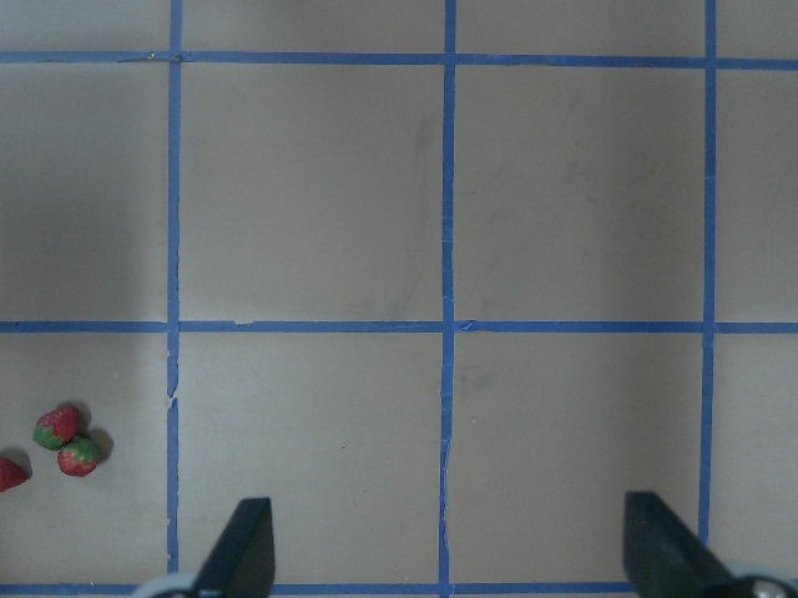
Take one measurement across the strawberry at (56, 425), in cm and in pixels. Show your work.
Physical size ≈ 2.9 cm
Edges: (50, 413), (65, 443)
Size in the image = √((65 − 50)² + (443 − 413)²) = 34 px
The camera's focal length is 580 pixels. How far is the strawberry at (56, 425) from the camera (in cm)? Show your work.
Distance from the camera = focal length × physical size ÷ size in the image = 580 × 2.9 ÷ 34 = 49.5 cm
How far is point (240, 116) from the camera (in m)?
0.508
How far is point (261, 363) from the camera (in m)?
0.515
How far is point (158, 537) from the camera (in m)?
0.517
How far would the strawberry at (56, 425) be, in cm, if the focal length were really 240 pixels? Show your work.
Distance from the camera = focal length × physical size ÷ size in the image = 240 × 2.9 ÷ 34 = 20.5 cm
